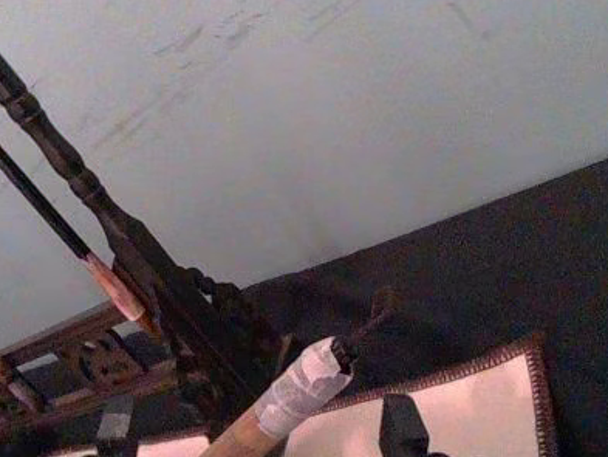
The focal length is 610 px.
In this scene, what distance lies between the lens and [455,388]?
0.871 feet

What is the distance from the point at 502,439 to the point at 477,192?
0.189 metres

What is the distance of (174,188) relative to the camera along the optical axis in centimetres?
44.9

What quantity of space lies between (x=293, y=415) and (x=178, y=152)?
0.945 feet

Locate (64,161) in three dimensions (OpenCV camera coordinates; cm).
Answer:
(-10.2, -2.8, 25.0)

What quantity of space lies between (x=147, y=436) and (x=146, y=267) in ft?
0.556

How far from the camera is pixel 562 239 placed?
0.312 meters

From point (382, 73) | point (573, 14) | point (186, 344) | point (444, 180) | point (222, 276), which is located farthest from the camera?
point (222, 276)

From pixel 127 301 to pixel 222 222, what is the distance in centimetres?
18.7

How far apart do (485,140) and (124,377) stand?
0.813 ft

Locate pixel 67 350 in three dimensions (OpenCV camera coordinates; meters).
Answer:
(-0.132, 0.069, 0.328)

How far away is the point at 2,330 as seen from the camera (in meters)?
0.625

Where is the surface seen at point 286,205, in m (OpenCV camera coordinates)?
(-0.013, -0.016, 0.432)

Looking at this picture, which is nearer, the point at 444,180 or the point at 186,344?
the point at 186,344

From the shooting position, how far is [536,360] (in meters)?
0.244

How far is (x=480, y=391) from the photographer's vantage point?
0.837 ft

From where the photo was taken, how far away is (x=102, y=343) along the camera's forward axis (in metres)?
0.317

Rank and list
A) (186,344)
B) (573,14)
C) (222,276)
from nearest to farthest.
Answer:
(186,344) < (573,14) < (222,276)

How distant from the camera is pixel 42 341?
1.078 feet

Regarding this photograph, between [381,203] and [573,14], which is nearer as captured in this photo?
[573,14]

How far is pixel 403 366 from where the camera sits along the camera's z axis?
304mm

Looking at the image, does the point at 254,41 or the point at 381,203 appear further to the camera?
the point at 381,203

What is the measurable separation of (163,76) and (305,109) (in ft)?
0.319
